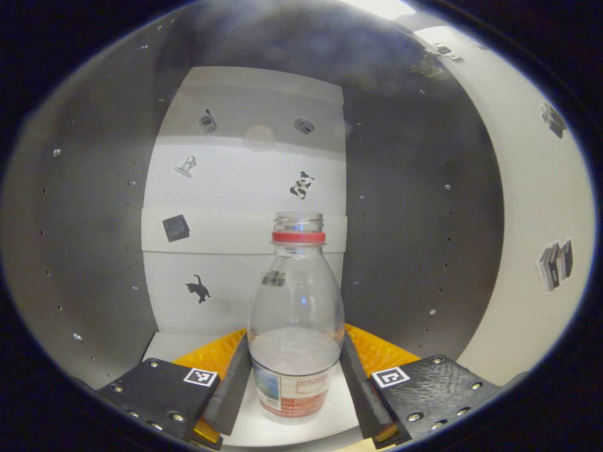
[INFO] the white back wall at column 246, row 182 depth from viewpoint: 31.9 centimetres
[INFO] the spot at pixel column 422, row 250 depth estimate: 21.6 centimetres
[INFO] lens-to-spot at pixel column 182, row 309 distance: 27.8 centimetres
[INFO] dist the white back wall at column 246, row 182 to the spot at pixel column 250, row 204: 4.3 centimetres
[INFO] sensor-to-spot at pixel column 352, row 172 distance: 36.5 centimetres
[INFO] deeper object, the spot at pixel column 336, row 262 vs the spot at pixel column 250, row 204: the spot at pixel column 336, row 262
